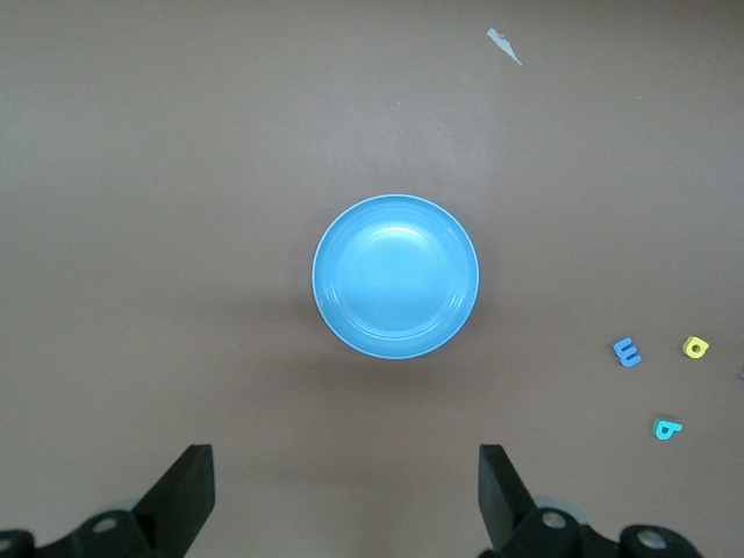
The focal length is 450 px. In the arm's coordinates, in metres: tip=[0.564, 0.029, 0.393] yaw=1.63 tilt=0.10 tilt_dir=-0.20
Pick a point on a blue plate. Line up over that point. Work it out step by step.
Blue plate: at (395, 276)
Spot straight below the gripper: (375, 275)
Gap right in the image ≈ 0.025 m
Gap up in the image ≈ -0.001 m
Image right, in the arm's axes = (cos(yaw), sin(yaw)) = (cos(1.63), sin(1.63)) = (-0.059, 0.998)
Image up, in the arm's axes = (-sin(yaw), cos(yaw)) = (-0.998, -0.059)
Move = gap right × image right + gap up × image up = 0.025 × (-0.059, 0.998) + (-0.001) × (-0.998, -0.059) = (0.000, 0.025) m
New position = tip + move = (0.564, 0.029) + (0.000, 0.025) = (0.564, 0.054) m
Distance to move = √(0.000² + 0.025²) = 0.025 m
Lined up before the move (within 0.02 m)? 0.025 ≥ 0.02, so no
